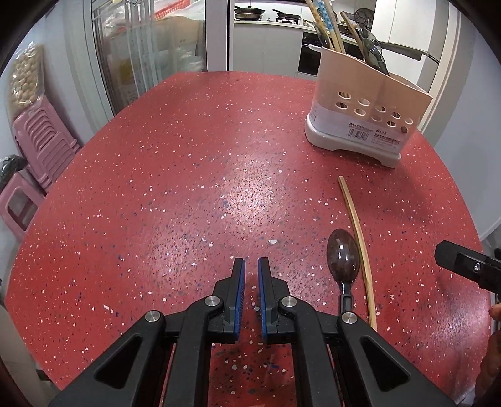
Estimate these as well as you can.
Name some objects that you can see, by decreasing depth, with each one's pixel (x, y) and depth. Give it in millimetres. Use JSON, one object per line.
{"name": "beige plastic utensil holder", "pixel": [356, 107], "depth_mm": 177}
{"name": "dark brown spoon", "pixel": [343, 256], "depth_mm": 147}
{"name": "wooden chopstick", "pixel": [367, 274], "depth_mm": 136}

